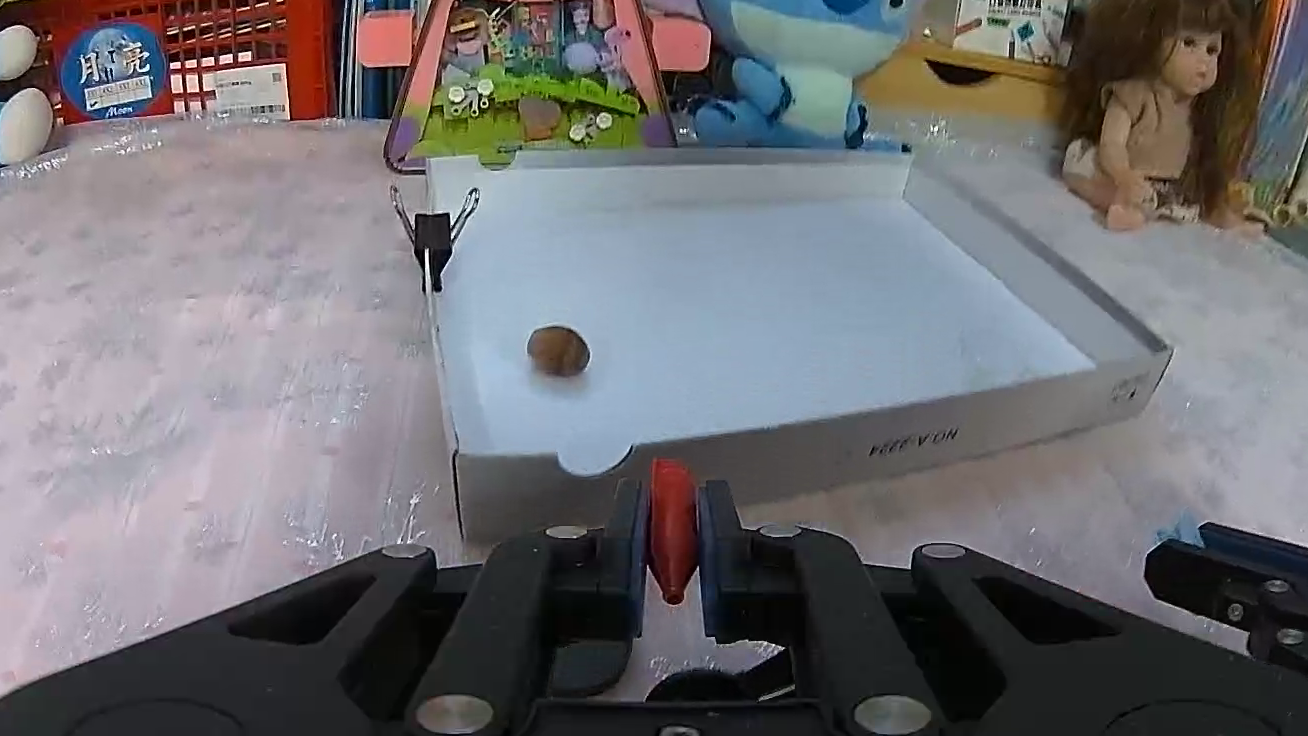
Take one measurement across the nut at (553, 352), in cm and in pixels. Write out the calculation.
True size ≈ 2.3 cm
Endpoints: (527, 352), (590, 352)
Size in pixels = 590 - 527 = 63 px
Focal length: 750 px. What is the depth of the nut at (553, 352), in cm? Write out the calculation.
Depth = focal length · true size / size in pixels = 750 · 2.3 / 63 = 27.4 cm
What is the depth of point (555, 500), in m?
0.202
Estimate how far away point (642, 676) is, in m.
0.178
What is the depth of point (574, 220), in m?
0.389
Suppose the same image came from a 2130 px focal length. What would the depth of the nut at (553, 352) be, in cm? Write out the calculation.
Depth = focal length · true size / size in pixels = 2130 · 2.3 / 63 = 77.8 cm
